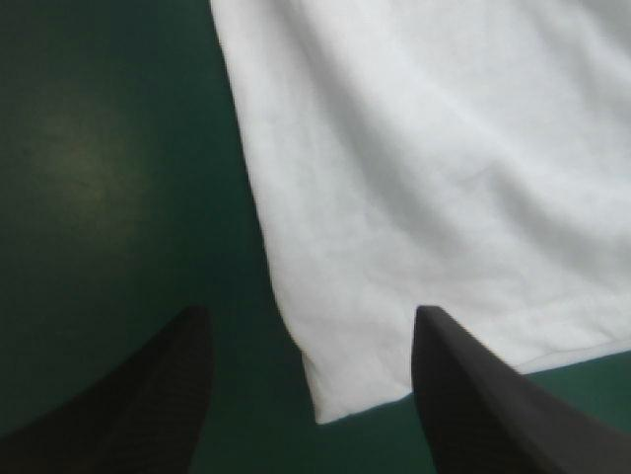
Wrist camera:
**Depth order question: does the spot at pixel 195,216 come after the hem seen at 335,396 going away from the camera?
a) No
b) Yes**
a

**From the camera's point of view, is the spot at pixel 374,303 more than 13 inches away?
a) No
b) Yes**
a

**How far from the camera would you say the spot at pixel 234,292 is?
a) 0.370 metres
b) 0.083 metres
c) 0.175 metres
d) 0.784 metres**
c

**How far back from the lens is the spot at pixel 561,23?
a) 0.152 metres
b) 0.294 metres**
a

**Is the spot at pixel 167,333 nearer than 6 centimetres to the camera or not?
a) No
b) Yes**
a

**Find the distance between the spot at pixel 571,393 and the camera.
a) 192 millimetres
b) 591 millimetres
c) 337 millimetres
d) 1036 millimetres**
a

